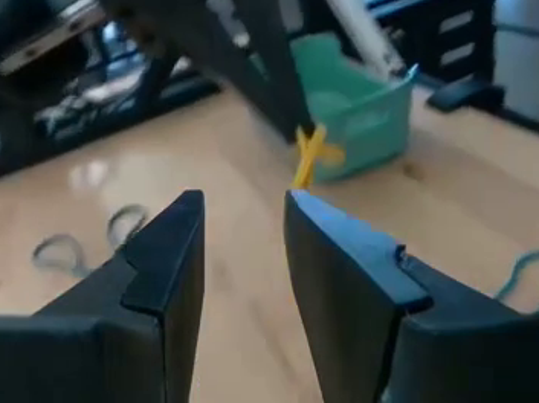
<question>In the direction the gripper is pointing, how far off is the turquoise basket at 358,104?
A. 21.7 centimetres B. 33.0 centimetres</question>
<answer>A</answer>
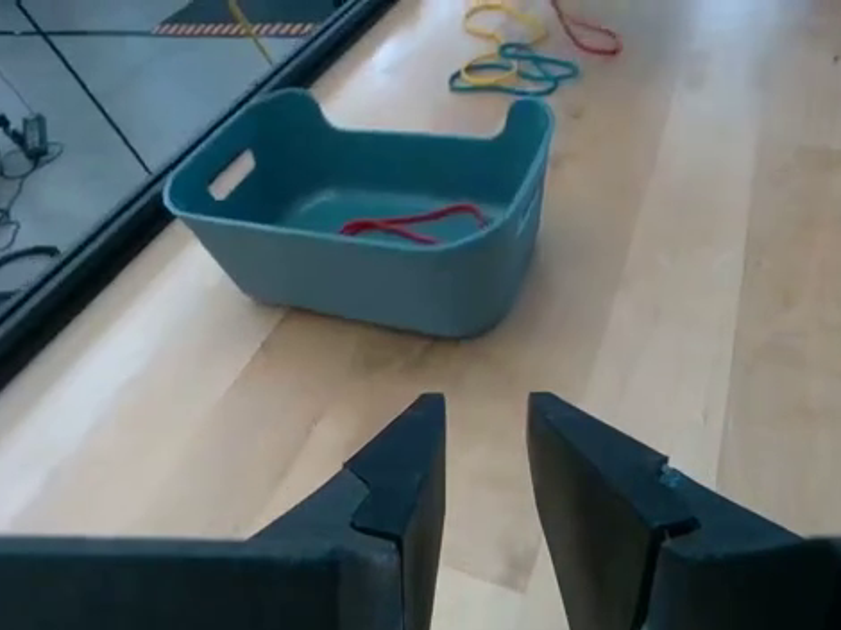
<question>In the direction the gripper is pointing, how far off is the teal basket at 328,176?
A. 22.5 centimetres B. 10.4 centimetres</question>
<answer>A</answer>
